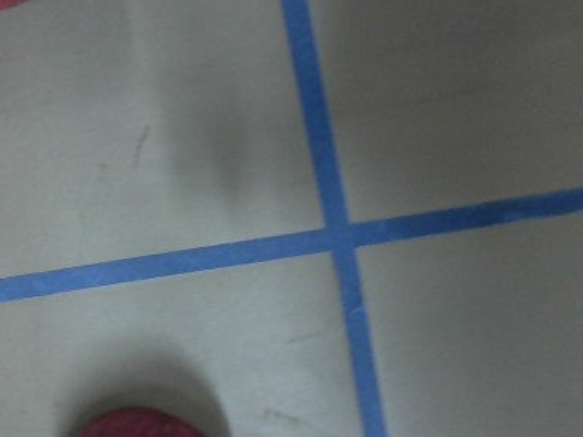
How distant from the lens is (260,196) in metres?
0.272

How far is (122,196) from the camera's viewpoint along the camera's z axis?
27.1 cm

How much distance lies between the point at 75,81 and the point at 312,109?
0.090m

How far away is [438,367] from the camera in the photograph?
0.292 meters

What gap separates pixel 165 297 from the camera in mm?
282

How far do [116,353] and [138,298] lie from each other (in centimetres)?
2.7

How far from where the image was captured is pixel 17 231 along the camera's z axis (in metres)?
0.274

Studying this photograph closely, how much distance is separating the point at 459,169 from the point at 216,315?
4.45 inches

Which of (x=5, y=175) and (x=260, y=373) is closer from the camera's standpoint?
(x=5, y=175)

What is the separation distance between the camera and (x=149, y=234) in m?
0.275

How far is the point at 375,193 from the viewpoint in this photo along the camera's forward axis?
0.273 metres

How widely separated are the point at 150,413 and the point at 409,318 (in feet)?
0.372

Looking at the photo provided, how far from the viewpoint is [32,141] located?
26.5 centimetres

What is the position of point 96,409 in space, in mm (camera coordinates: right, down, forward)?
(-83, 82, 295)

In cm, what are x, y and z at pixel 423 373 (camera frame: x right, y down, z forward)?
(5.5, 6.5, 29.3)

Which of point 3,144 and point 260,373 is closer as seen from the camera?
point 3,144

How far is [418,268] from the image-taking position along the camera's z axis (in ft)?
0.921

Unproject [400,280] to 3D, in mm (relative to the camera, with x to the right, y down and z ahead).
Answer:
(44, 25, 282)

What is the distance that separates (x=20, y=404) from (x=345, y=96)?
0.188m

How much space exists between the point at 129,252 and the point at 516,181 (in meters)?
0.155

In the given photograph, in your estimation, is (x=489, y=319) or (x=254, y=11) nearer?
(x=254, y=11)
